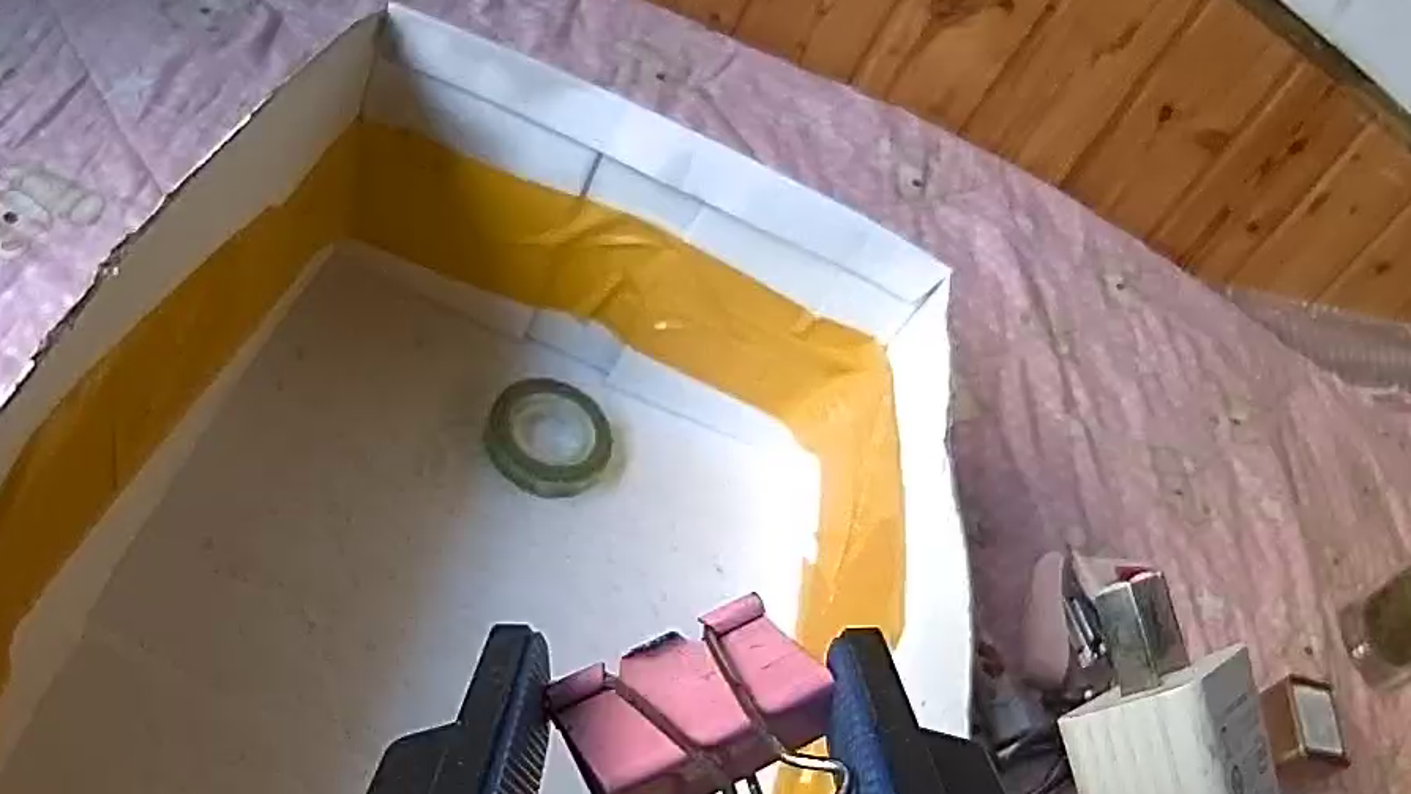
Input: How many centimeters is the pink binder clip from the camera along each axis? The axes are x right, y down, z forward; give signed x, y, z.
Output: [0.2, 4.0, 11.3]
Input: Find the green tape roll in the camera frame (x right, y down, z forward) and report its coordinates in centimeters.
Output: [-4.6, 1.3, 36.3]
